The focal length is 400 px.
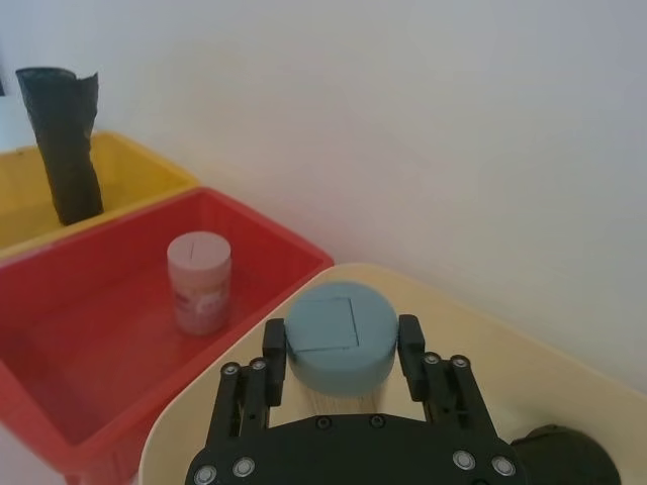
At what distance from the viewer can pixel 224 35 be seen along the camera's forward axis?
0.43m

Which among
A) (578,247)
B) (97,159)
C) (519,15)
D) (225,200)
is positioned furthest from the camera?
(97,159)

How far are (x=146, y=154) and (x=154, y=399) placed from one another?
1.073ft

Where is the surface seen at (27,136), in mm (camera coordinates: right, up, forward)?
(-442, 157, 589)

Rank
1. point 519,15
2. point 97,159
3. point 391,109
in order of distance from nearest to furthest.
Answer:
point 519,15 → point 391,109 → point 97,159

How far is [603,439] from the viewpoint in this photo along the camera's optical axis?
31.3 centimetres

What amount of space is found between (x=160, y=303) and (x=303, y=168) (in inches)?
8.14

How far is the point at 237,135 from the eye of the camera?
0.48 m

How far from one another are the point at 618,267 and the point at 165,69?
53.4cm

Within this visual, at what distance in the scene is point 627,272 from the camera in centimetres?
31.5

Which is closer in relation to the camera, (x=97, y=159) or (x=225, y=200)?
(x=225, y=200)

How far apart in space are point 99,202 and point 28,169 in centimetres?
8.5

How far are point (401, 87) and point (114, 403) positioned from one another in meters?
0.34

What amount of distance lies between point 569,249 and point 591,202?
0.04 m

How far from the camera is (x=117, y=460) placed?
22.3 centimetres

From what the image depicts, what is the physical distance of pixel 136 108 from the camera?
56.9 cm

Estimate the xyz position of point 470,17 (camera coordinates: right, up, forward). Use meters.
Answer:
(0.112, 0.171, 0.302)

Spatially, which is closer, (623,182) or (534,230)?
(623,182)

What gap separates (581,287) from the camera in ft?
1.11

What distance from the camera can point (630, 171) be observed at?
28.7 cm

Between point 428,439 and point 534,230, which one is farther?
point 534,230

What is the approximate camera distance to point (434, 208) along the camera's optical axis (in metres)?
0.38

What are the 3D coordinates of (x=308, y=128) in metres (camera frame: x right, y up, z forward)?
(-0.016, 0.120, 0.423)
